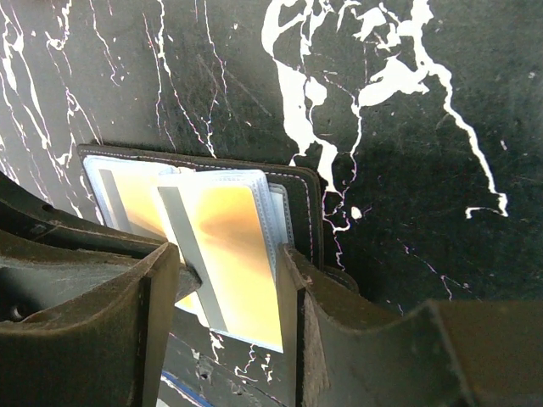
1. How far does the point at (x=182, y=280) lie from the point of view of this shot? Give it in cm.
17.7
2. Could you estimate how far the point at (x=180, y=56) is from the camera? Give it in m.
0.143
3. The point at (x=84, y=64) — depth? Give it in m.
0.180
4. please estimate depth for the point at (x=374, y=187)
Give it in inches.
4.8
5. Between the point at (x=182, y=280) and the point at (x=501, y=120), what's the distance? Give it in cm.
14.2
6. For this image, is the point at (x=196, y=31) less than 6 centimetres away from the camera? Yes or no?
No
